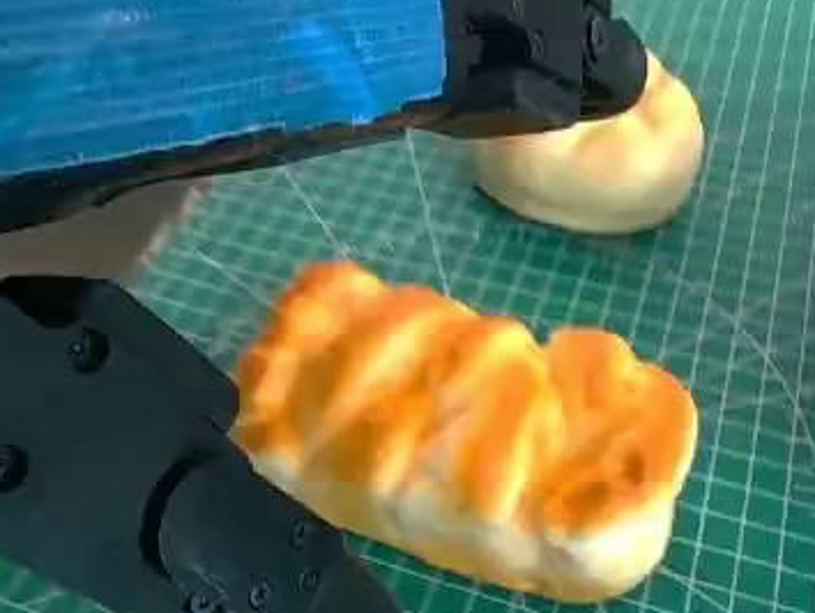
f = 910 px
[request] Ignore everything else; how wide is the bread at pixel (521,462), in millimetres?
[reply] Probably around 56 mm.
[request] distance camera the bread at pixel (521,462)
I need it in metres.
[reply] 0.190 m or so.
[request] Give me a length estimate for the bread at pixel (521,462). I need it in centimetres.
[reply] About 10.3 cm.
